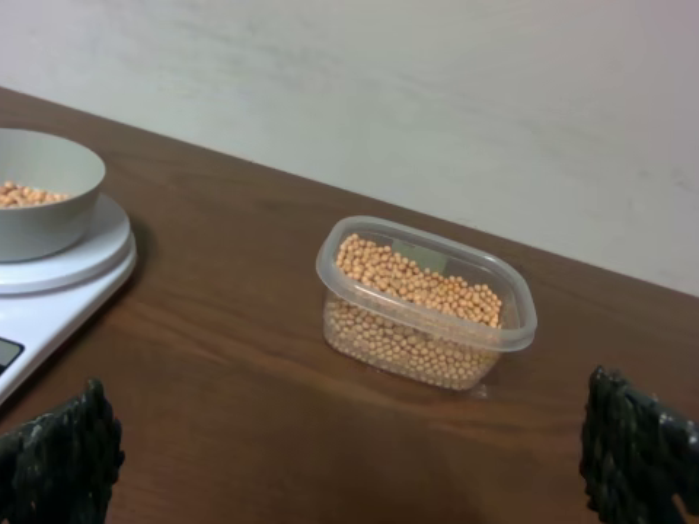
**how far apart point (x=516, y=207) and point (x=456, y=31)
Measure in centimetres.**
22.4 centimetres.

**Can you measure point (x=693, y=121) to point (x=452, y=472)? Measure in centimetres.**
49.1 centimetres.

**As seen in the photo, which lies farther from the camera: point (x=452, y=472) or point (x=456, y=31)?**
Point (x=456, y=31).

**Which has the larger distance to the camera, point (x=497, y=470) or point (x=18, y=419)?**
Point (x=497, y=470).

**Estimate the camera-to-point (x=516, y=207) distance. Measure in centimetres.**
60.2 centimetres.

